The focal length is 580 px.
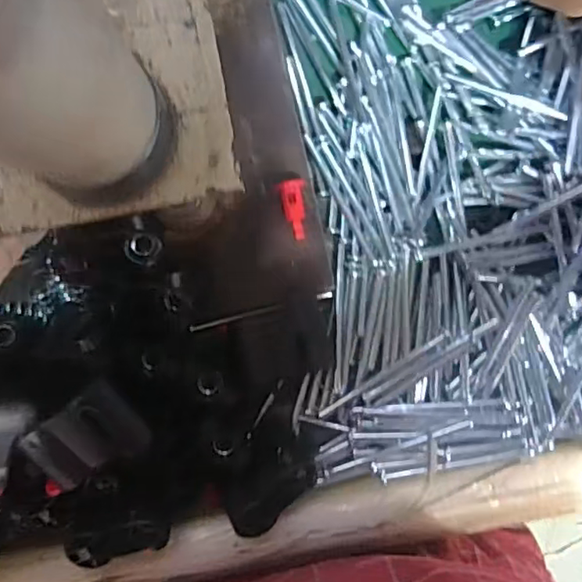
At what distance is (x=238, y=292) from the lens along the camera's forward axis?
1.261 ft

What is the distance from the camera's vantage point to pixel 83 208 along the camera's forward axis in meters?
0.20

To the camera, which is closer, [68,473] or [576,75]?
[68,473]

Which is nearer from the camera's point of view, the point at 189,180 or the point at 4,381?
the point at 189,180

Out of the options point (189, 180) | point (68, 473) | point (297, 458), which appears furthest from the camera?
point (297, 458)

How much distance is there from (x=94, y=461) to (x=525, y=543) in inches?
14.66

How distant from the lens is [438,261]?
0.39 meters

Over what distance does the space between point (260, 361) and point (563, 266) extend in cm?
20.9

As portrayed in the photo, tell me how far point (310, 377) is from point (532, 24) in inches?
11.09

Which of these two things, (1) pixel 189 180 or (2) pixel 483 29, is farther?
(2) pixel 483 29

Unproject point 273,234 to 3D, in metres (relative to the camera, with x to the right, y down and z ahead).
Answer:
(-0.012, -0.038, 0.391)

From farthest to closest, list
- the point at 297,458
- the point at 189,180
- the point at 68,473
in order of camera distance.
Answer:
the point at 297,458 → the point at 68,473 → the point at 189,180

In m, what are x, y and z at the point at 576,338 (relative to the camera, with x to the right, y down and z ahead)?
(0.190, 0.031, 0.388)

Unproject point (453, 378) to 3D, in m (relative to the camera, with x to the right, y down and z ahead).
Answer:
(0.109, 0.058, 0.392)

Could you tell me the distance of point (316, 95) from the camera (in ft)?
1.32

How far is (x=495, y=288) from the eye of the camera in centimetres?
38.7

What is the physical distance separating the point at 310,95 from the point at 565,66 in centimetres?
16.8

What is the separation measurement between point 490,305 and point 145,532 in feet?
0.86

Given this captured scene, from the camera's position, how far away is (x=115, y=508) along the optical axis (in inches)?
14.01

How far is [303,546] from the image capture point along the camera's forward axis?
0.37 m

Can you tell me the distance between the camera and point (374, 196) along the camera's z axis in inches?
15.36

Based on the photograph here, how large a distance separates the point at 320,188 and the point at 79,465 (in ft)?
0.76

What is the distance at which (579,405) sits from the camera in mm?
388
